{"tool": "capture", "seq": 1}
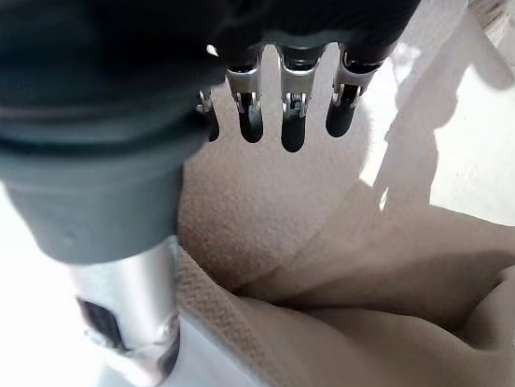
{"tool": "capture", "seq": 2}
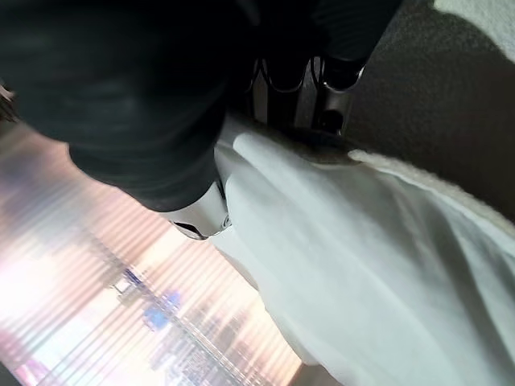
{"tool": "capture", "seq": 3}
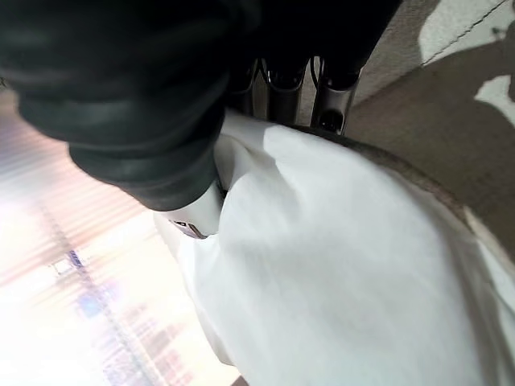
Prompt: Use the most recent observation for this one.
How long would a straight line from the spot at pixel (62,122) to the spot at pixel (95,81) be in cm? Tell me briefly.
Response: Around 3.1 centimetres, point to point.

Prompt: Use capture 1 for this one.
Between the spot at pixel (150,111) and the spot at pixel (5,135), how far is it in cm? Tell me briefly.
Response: The distance is about 4.0 centimetres.

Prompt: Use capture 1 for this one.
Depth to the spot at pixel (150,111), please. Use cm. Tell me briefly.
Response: Roughly 6.7 centimetres from the viewpoint.

